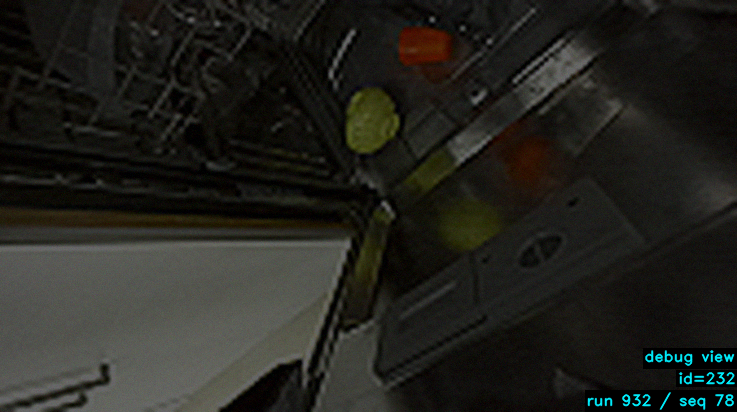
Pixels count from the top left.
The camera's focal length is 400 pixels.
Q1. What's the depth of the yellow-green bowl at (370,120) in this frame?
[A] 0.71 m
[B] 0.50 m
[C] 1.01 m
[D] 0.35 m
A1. A

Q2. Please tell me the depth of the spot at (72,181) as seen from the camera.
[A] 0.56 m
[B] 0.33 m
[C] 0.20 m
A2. B

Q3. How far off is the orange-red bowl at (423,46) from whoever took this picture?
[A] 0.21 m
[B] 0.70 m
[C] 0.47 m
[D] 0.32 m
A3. B

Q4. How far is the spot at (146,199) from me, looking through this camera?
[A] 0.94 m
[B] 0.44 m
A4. B

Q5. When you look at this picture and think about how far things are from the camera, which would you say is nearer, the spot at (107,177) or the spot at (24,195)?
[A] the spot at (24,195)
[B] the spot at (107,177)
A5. A

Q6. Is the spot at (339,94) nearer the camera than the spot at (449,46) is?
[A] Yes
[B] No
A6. B

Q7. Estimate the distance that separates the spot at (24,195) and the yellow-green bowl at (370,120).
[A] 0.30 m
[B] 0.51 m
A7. B

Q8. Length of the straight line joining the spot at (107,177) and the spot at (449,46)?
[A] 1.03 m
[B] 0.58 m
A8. B

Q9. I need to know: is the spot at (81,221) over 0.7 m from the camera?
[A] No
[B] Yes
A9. A

